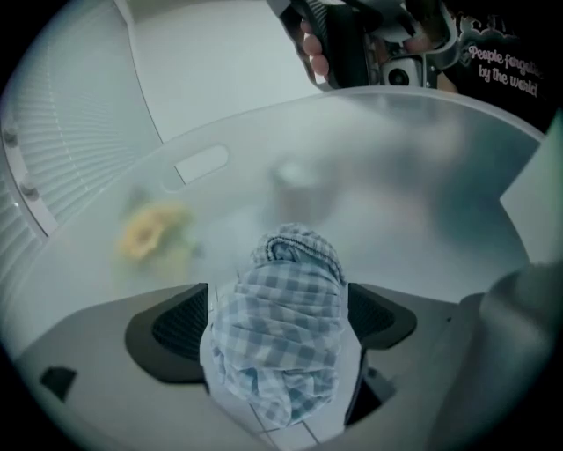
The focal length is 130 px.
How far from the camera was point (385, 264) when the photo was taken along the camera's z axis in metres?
0.23

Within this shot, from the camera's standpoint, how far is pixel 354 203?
29.6cm

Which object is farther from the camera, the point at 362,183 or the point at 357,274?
the point at 362,183

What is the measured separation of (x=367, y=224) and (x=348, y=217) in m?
0.05

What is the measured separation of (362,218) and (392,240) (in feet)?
0.29

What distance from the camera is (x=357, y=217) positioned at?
0.925 feet

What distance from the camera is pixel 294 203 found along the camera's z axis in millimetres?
306

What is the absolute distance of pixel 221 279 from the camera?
26.5 cm

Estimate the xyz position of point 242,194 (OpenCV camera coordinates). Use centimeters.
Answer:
(-10.0, -7.6, 32.7)

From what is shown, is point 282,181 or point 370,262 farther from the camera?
point 282,181

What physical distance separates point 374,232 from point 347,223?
0.07 meters

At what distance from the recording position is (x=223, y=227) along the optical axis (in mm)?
300

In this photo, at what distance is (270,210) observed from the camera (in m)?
0.30

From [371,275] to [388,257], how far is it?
0.06 m

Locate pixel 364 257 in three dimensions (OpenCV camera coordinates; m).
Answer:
(0.173, 0.070, 0.246)

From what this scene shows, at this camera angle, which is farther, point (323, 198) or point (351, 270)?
point (323, 198)

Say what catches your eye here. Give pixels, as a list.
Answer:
- blue checked cloth [281, 335]

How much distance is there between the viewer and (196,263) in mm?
278
